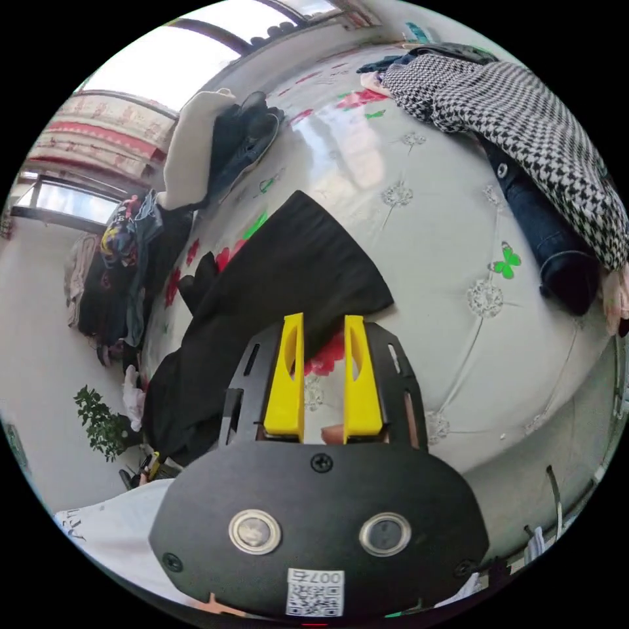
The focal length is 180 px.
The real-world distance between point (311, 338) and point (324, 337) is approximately 0.013 meters.
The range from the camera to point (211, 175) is 0.327 meters.
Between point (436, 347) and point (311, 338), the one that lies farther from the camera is point (311, 338).
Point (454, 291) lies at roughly 0.115 meters from the camera.
